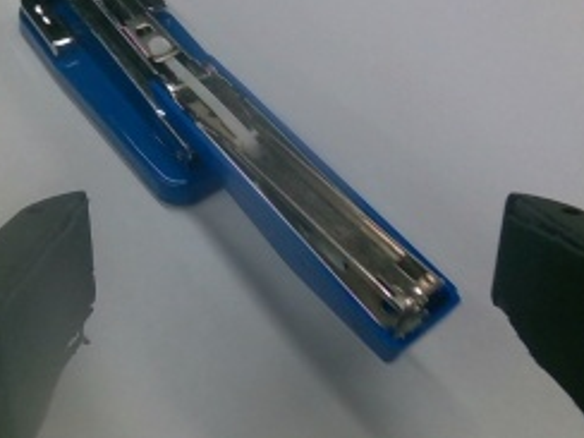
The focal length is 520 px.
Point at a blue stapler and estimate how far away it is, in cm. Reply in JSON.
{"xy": [202, 142], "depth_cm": 16.2}
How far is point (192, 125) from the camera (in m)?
0.164
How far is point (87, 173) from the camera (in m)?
0.188
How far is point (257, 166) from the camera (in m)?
0.152
